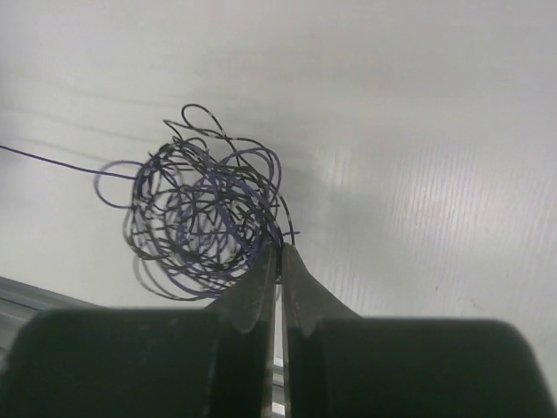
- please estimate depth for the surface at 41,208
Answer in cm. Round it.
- 36 centimetres
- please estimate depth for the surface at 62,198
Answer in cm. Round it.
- 35 centimetres
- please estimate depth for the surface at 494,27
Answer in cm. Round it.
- 25 centimetres
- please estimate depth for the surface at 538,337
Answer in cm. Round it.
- 25 centimetres
